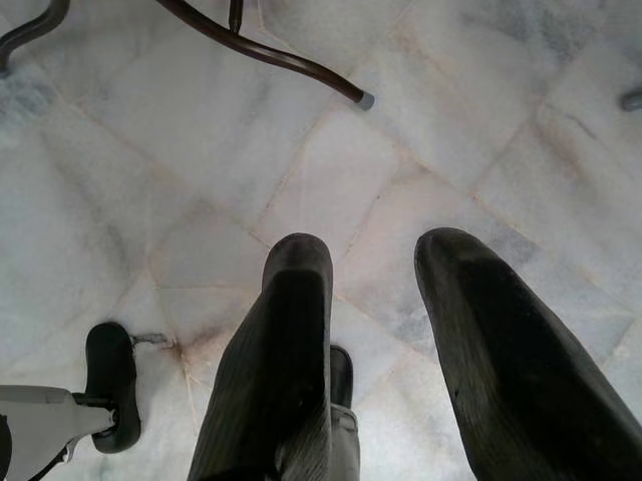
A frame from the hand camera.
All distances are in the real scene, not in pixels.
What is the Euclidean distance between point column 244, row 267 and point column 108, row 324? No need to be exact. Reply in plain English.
Taking depth into account, point column 244, row 267 and point column 108, row 324 are 23cm apart.

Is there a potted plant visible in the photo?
No, there is not.

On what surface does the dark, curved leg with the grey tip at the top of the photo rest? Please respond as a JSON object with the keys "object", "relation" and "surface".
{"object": "dark curved leg with grey tip", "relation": "on", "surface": "floor"}

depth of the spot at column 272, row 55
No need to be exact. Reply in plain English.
In this image, the depth of the spot at column 272, row 55 is roughly 54cm.

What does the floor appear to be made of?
Marble

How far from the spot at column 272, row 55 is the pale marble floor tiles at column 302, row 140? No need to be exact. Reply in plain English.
Straight-line distance, the pale marble floor tiles at column 302, row 140 to the spot at column 272, row 55: 14cm.

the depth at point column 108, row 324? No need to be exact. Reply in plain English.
Seen from the camera, point column 108, row 324 lies at a depth of 63cm.

